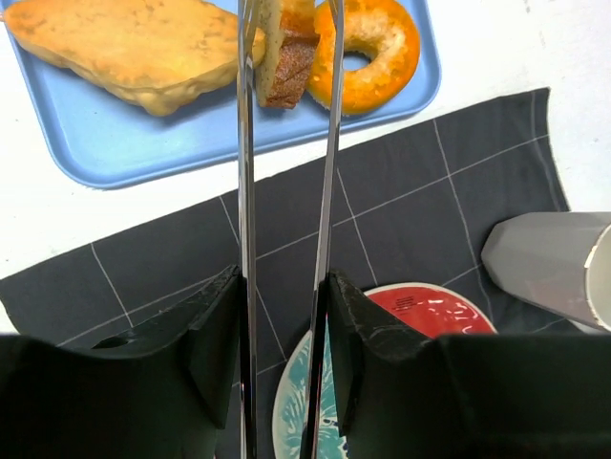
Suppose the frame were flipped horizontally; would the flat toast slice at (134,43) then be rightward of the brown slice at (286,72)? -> Yes
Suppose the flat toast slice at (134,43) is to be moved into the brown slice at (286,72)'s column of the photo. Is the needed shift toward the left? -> No
